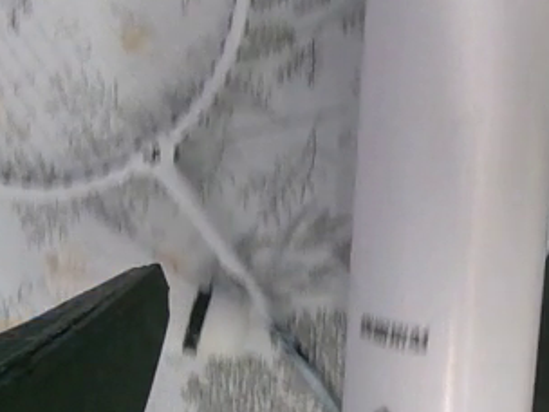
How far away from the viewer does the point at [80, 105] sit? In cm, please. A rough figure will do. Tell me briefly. About 34 centimetres.
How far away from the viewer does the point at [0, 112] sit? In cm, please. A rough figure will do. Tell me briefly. About 35 centimetres.
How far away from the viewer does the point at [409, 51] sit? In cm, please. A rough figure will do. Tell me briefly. About 23 centimetres.
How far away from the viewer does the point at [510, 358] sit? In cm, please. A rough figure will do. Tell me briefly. About 23 centimetres.
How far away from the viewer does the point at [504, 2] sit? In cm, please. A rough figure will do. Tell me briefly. About 22 centimetres.
